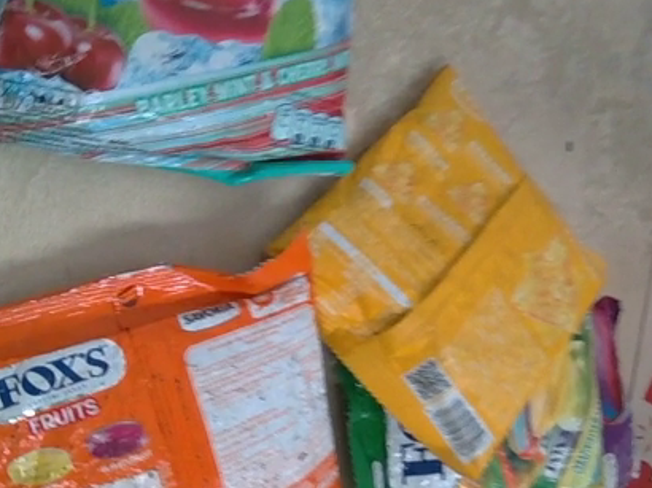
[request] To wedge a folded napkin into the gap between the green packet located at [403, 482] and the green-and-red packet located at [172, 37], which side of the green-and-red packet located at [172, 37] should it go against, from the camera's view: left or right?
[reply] right
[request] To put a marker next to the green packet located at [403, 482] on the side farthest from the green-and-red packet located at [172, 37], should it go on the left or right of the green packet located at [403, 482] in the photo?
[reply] right
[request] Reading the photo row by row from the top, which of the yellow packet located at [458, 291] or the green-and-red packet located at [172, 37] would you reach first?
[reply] the green-and-red packet
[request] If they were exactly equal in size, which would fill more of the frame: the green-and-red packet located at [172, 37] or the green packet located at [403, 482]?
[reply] the green-and-red packet
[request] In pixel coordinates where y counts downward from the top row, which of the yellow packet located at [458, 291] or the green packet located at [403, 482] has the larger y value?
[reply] the green packet
